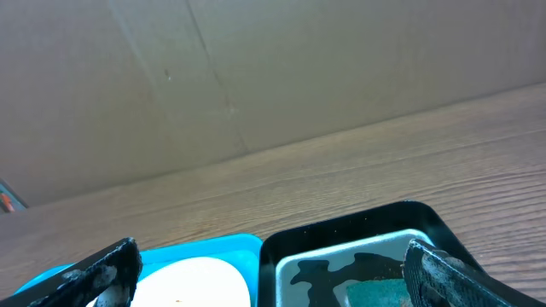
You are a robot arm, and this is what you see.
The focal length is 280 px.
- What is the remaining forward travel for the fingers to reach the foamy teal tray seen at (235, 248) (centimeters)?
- Something like 21.8 centimeters.
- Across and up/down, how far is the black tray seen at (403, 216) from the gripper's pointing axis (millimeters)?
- The gripper should go 147 millimeters right and 122 millimeters down.
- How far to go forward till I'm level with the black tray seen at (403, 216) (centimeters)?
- 18.0 centimeters along the approach axis.
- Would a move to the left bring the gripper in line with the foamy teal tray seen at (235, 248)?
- yes
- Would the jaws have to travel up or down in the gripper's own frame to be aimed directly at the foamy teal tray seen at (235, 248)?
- Shift down.
